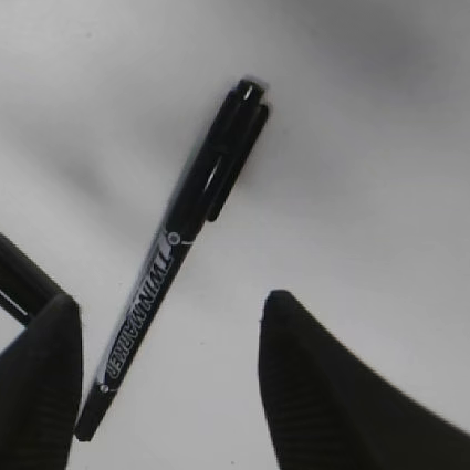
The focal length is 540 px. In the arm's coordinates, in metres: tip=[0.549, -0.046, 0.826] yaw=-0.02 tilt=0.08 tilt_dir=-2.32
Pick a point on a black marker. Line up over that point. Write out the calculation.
Black marker: at (178, 252)
Going straight down, the gripper lands at: (180, 234)
Gap right in the image ≈ -0.001 m
Gap up in the image ≈ -0.006 m
Image right, in the arm's axes = (cos(yaw), sin(yaw)) = (cos(-0.02), sin(-0.02)) = (1.000, -0.020)
Image up, in the arm's axes = (-sin(yaw), cos(yaw)) = (0.020, 1.000)
Move = gap right * image right + gap up * image up = -0.001 * (1.000, -0.020) + (-0.006) * (0.020, 1.000) = (-0.001, -0.006) m
Target = tip + move = (0.549, -0.046) + (-0.001, -0.006) = (0.548, -0.052) m
Distance to move = sqrt((-0.001)^2 + (-0.006)^2) = 0.006 m
Lined up before the move (within 0.02 m)? 0.006 < 0.02, so yes
